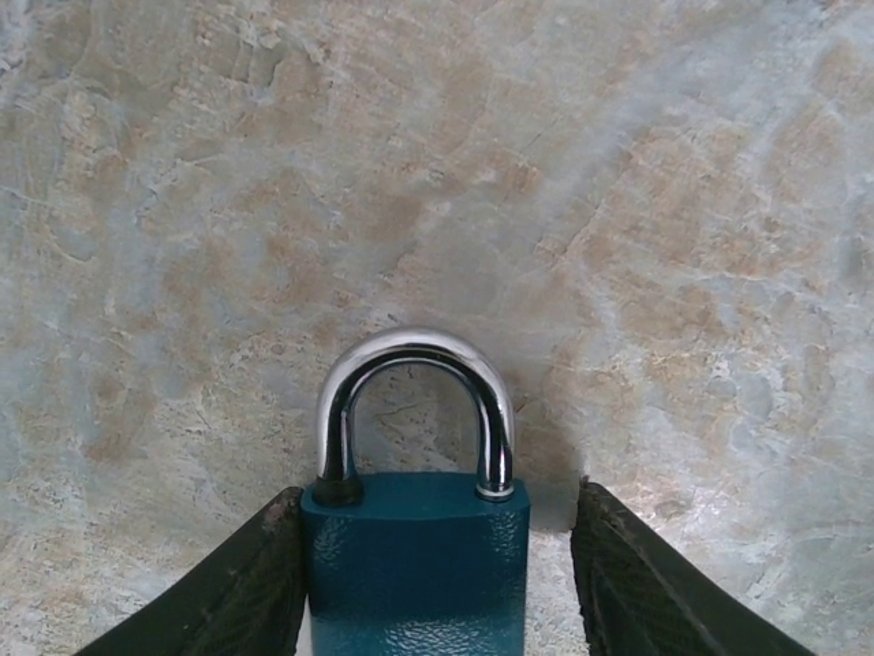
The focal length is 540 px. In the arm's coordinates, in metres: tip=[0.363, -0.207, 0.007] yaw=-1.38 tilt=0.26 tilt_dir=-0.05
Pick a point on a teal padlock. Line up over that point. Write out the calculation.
Teal padlock: at (417, 566)
Spot straight below the gripper: (443, 515)
Gap right in the picture ~ -0.005 m
Gap up in the picture ~ 0.001 m
Picture right, in the arm's axes = (cos(yaw), sin(yaw)) = (cos(-1.38), sin(-1.38)) = (0.190, -0.982)
Picture up, in the arm's axes = (-sin(yaw), cos(yaw)) = (0.982, 0.190)
Move = gap right * picture right + gap up * picture up = -0.005 * (0.190, -0.982) + 0.001 * (0.982, 0.190) = (0.000, 0.005) m
New position = tip + move = (0.363, -0.207) + (0.000, 0.005) = (0.363, -0.202) m
Length of the move = sqrt(0.000**2 + 0.005**2) = 0.005 m
Lined up to begin with (within 0.02 m)? 0.005 < 0.02, so yes
